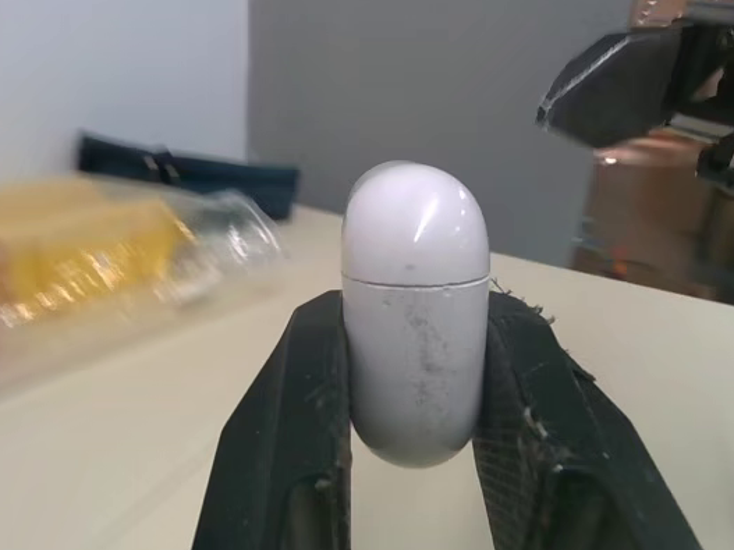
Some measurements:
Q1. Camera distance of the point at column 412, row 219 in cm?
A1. The camera is 7.2cm from the point at column 412, row 219.

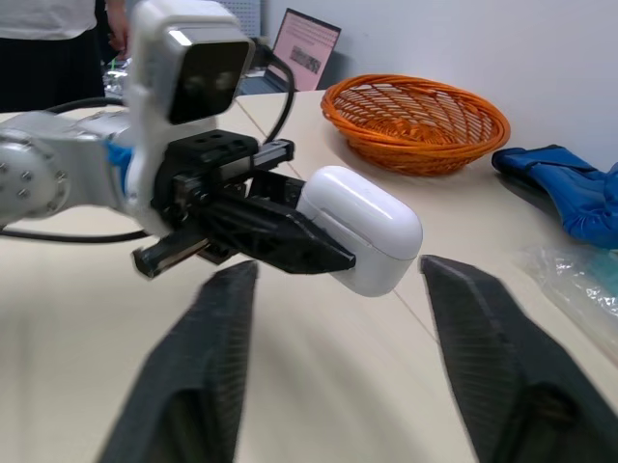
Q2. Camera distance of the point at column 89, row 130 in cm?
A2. The camera is 20.2cm from the point at column 89, row 130.

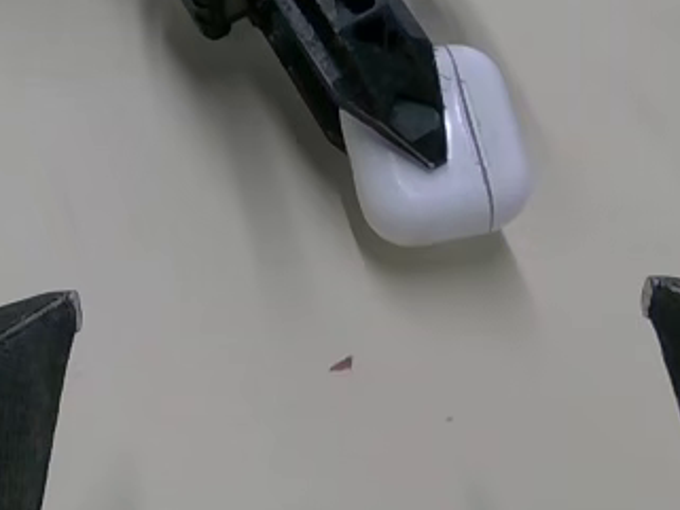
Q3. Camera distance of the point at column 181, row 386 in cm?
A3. The camera is 18.9cm from the point at column 181, row 386.

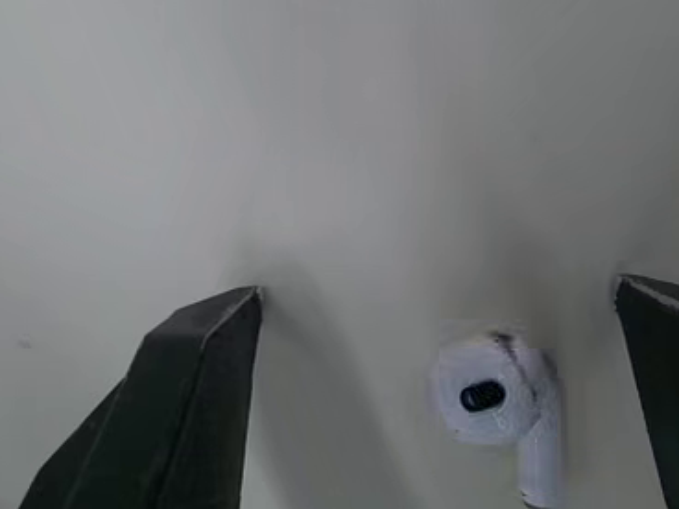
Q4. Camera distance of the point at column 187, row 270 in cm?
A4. The camera is 10.7cm from the point at column 187, row 270.

